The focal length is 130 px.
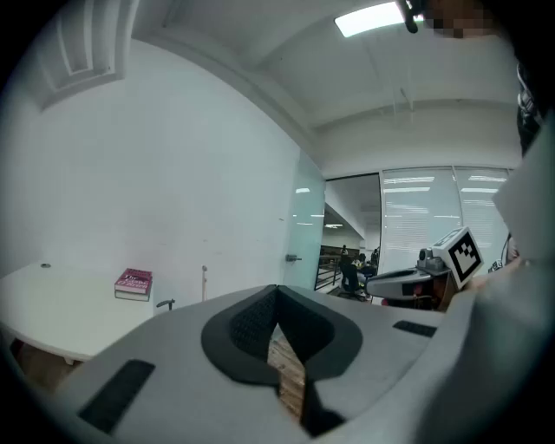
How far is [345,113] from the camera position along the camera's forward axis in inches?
71.23

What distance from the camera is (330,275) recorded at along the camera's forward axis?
11.462 feet

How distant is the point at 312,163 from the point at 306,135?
0.706m

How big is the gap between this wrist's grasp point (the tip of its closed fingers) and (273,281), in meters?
1.427

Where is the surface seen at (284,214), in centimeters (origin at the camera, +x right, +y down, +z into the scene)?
(8.1, -8.8, 152.3)

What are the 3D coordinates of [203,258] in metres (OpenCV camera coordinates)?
(-0.548, 0.271, 0.871)

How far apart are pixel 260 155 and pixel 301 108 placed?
1.752 m

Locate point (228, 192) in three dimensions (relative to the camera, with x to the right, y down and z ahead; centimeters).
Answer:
(-40.2, -23.8, 101.6)

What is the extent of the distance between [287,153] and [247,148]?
0.618m

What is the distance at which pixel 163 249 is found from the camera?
26.56 inches

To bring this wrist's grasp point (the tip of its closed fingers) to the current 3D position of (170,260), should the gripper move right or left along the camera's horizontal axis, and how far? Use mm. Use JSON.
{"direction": "left", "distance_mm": 715}

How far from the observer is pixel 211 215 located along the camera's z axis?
0.917m

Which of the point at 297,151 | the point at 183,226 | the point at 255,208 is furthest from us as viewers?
the point at 297,151

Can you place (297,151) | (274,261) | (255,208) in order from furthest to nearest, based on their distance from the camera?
(297,151)
(274,261)
(255,208)

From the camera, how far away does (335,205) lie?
293.6 cm

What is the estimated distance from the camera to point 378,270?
147.5 centimetres

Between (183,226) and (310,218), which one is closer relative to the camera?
(183,226)

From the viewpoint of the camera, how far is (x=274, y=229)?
1.401 m

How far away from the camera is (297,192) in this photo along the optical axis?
5.424 ft

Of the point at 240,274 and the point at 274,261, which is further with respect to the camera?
the point at 274,261

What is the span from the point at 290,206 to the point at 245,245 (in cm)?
75.7

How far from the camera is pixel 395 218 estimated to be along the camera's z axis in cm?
144.7

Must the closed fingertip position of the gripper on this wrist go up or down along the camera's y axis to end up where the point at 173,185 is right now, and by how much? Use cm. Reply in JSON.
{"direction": "up", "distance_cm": 29.8}

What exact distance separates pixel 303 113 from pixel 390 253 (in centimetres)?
275.9

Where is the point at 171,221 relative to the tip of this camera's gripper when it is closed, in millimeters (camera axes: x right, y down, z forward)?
(-700, -57, 605)

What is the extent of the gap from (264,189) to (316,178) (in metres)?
1.088
